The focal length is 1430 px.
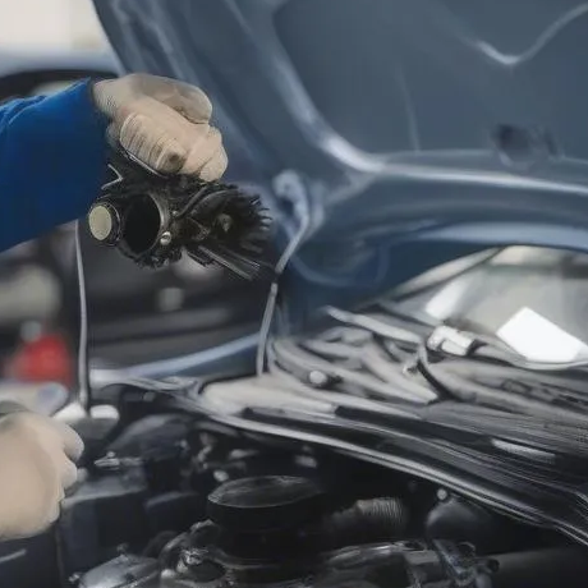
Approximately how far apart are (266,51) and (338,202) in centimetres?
29

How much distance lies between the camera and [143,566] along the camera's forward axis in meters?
2.00

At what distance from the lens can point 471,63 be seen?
1.94 meters

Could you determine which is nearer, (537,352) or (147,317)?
(537,352)

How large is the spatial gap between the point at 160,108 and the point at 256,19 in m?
0.64

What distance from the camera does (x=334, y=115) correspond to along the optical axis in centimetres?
226

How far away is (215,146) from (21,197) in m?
0.25

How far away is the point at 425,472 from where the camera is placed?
69.7 inches

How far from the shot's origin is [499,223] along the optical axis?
2.16 metres

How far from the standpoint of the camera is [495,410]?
1971 millimetres

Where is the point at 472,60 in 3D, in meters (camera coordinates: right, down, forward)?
(0.24, -0.31, 1.93)

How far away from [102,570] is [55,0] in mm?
6247

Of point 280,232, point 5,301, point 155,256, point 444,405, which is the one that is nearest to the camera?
point 155,256

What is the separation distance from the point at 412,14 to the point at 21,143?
0.61m

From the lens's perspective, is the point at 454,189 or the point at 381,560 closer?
the point at 381,560

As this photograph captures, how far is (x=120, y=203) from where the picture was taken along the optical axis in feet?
5.05

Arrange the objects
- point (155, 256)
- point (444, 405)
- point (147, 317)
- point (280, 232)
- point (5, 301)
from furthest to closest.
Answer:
point (5, 301) → point (147, 317) → point (280, 232) → point (444, 405) → point (155, 256)

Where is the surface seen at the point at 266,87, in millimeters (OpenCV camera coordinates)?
(-43, -323, 2236)

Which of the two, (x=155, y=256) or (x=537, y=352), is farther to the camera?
(x=537, y=352)

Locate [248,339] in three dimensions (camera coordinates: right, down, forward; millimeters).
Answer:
(-85, 84, 2670)

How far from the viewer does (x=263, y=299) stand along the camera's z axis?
8.60 feet

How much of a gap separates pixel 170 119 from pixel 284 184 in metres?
0.85

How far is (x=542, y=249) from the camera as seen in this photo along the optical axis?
2.20 m
